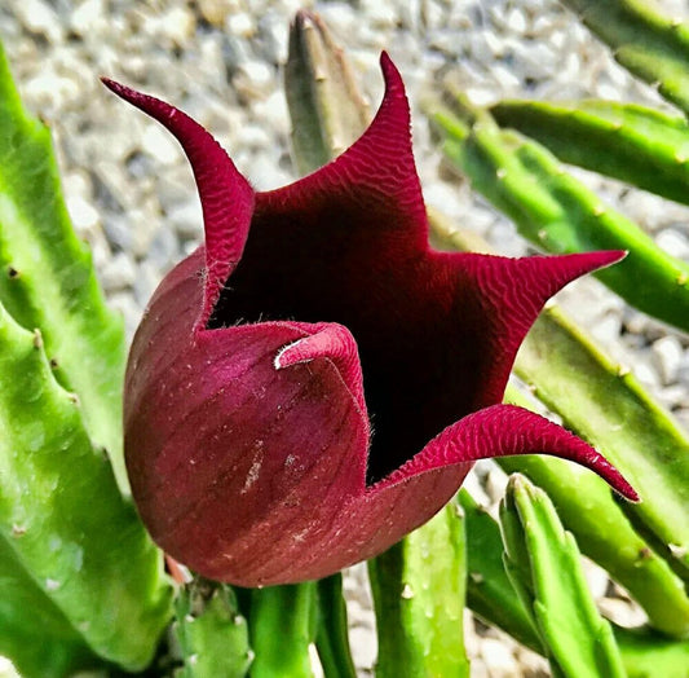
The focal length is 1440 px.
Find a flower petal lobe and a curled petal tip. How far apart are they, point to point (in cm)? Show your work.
Flower petal lobe: at (504, 444), depth ≈ 19.2 cm
Curled petal tip: at (330, 349), depth ≈ 18.4 cm
Difference across the image ≈ 2.6 cm
Depth difference = 19.2 − 18.4 = 0.8 cm
Total distance = √(difference across the image² + depth difference²) = √(2.6² + 0.8²) = 2.7 cm
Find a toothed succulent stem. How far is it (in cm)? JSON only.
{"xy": [319, 95], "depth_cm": 33.0}
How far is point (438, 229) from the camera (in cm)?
33.2
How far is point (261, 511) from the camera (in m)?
0.21
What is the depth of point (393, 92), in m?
0.21
